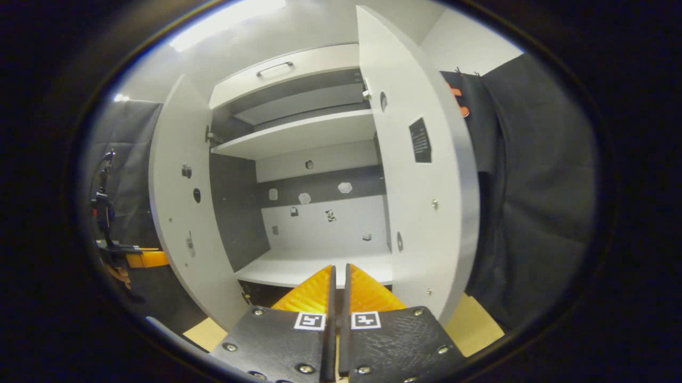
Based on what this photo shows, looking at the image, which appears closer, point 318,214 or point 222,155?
point 222,155

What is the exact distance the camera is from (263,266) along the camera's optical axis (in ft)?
1.570

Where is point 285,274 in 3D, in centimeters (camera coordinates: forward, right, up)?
(42.3, -16.3, -25.7)

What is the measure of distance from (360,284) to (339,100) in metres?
0.623

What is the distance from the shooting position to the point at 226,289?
34.2 cm

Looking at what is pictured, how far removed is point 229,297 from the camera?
33.5cm

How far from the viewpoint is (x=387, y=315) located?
63 mm

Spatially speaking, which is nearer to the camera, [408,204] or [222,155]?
[408,204]

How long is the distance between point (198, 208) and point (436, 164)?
1.638ft

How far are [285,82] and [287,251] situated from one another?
665 mm

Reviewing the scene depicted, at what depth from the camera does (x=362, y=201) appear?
0.614 metres

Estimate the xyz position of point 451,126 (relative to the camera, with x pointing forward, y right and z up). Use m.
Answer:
(0.081, 0.067, 0.049)

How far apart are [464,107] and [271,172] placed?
104.6 cm

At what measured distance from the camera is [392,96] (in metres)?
0.171

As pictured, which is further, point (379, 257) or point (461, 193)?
point (379, 257)

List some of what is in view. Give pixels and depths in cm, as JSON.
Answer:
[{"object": "open shoe cabinet", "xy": [314, 213], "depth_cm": 63.7}]

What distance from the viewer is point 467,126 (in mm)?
640

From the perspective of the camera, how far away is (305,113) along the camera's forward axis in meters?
0.594
